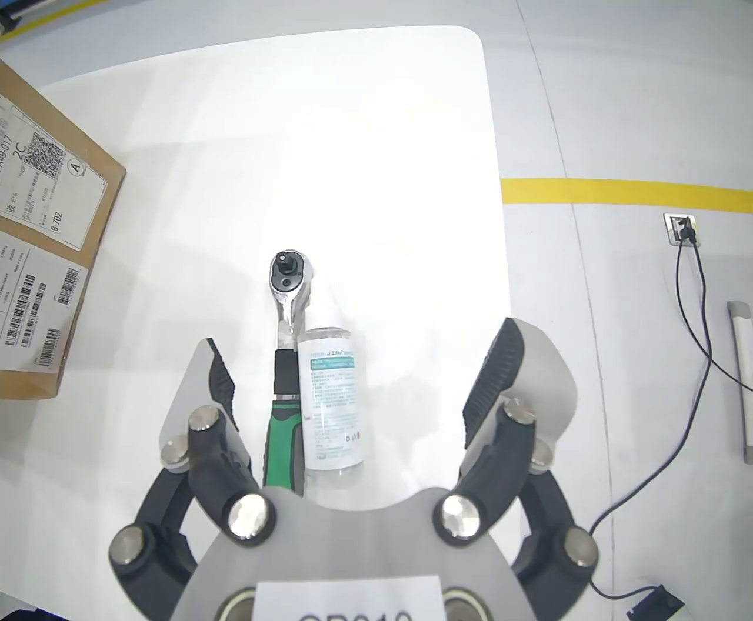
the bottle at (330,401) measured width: 3.6 centimetres
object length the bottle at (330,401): 15.9 centimetres
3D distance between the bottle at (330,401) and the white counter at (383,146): 23.2 centimetres
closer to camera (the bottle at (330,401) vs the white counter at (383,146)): The bottle
